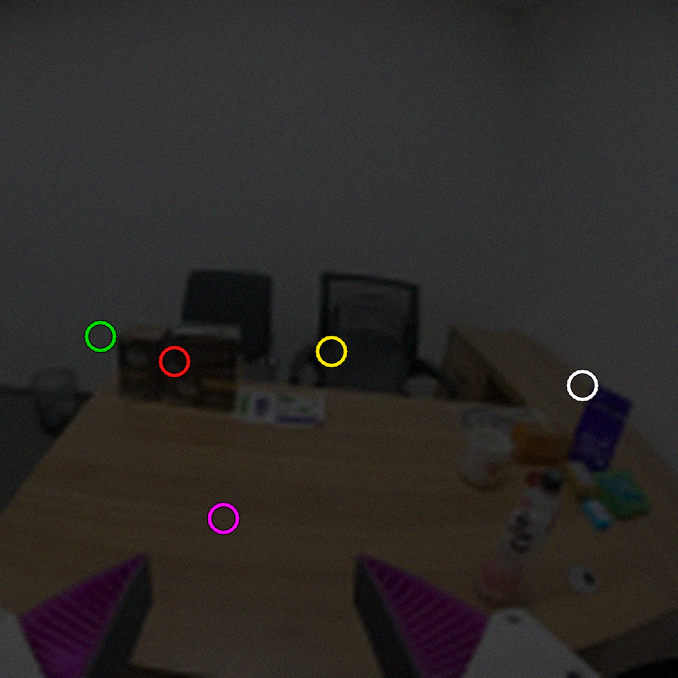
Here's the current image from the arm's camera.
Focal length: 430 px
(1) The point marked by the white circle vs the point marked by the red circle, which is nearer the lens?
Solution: the point marked by the red circle
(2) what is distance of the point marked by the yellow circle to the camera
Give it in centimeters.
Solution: about 161 centimeters
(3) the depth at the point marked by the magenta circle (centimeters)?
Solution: about 58 centimeters
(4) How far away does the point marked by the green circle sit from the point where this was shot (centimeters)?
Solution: about 198 centimeters
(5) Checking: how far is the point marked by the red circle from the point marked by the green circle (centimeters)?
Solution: about 145 centimeters
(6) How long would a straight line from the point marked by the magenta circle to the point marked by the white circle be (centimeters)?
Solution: about 140 centimeters
